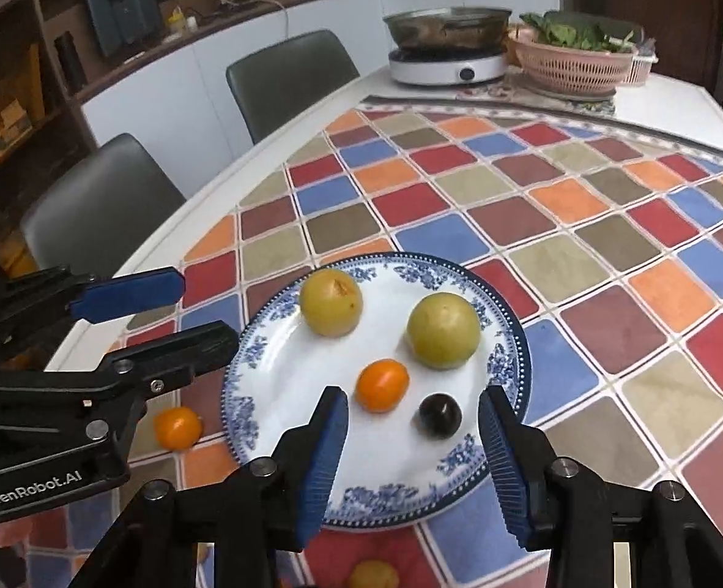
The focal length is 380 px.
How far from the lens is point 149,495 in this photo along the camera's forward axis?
7.0cm

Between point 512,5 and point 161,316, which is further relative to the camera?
point 512,5

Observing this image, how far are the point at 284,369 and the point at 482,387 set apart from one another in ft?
0.470

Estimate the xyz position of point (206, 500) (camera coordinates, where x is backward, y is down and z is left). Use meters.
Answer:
(-0.076, 0.048, 0.039)

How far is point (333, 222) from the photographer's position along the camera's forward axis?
397mm

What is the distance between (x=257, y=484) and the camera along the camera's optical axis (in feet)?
0.251

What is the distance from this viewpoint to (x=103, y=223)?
692 millimetres

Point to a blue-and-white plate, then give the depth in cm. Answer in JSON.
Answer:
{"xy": [261, 363], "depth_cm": 27.9}

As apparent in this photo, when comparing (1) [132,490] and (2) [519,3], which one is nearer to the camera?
(1) [132,490]

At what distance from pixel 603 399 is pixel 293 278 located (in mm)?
276

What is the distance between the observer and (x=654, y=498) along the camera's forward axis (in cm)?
5.8

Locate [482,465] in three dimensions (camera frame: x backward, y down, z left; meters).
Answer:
(-0.186, 0.096, -0.065)

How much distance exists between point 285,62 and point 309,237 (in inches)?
26.31

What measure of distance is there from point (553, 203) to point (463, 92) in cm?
39.3

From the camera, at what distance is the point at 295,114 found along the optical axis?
2.713 ft

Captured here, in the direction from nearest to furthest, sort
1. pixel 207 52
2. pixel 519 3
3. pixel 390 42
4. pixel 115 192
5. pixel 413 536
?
pixel 413 536 < pixel 115 192 < pixel 207 52 < pixel 519 3 < pixel 390 42

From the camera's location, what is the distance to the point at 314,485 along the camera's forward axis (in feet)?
0.280

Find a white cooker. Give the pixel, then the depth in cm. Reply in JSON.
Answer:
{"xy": [448, 67], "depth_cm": 58.4}

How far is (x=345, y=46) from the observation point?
1.387 meters

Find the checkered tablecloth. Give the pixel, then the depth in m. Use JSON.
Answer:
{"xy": [622, 265], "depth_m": 0.270}
